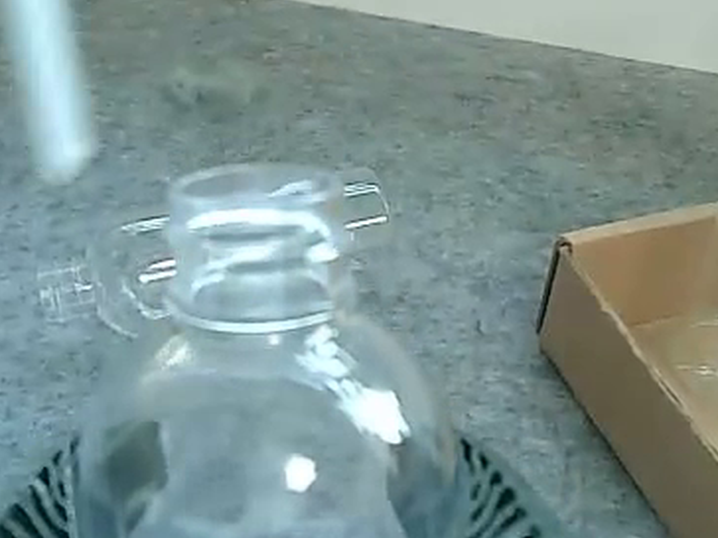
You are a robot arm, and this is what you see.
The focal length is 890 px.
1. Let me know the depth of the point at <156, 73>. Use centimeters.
41.4cm
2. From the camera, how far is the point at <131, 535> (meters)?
0.095m
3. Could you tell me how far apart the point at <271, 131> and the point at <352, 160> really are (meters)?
0.041m
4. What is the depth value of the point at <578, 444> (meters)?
0.260m
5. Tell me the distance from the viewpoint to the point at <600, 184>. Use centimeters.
35.9cm
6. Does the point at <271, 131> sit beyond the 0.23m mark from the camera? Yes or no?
yes
